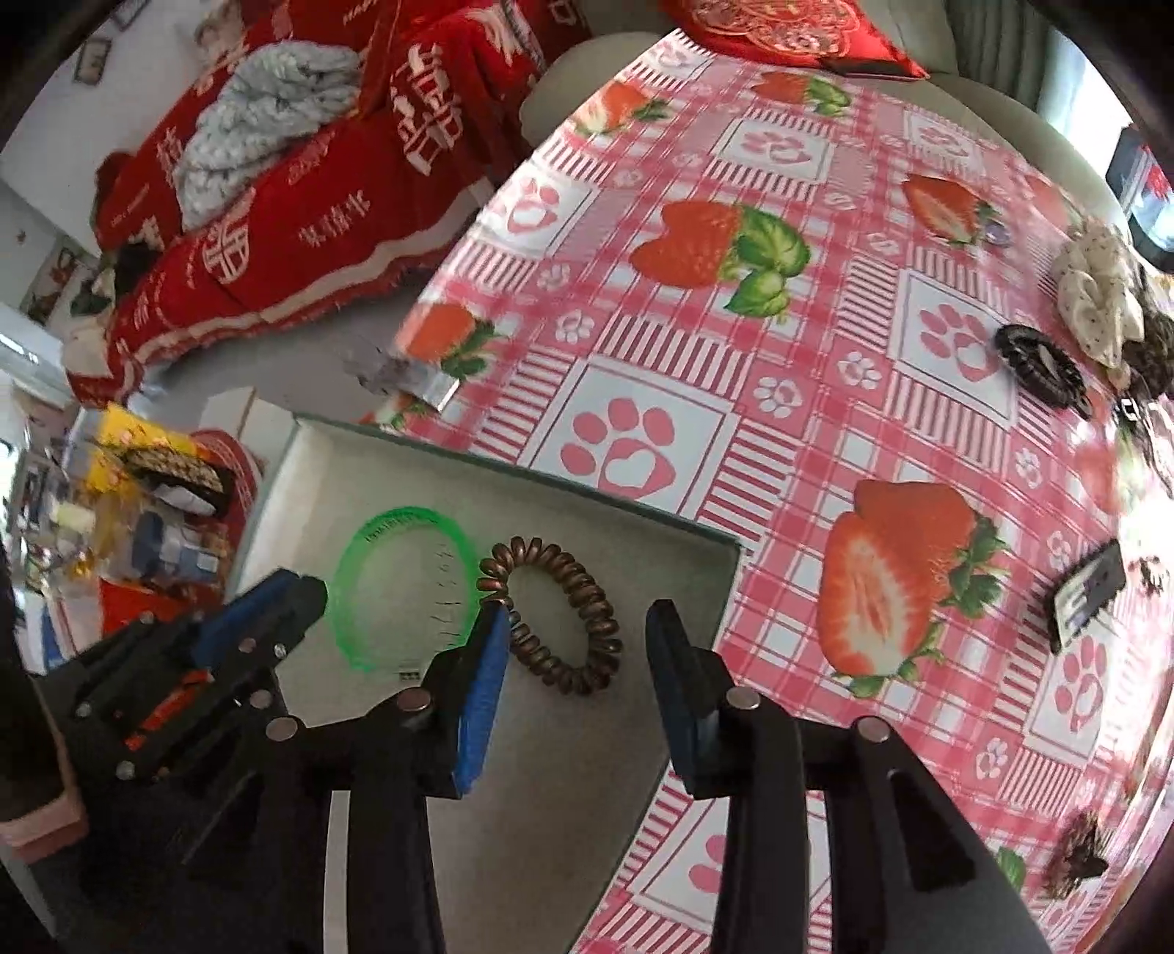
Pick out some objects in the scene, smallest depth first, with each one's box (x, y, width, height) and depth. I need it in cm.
- white open box: [230, 417, 510, 537]; 13.4 cm
- brown spiral hair tie: [476, 536, 146, 160]; 14.9 cm

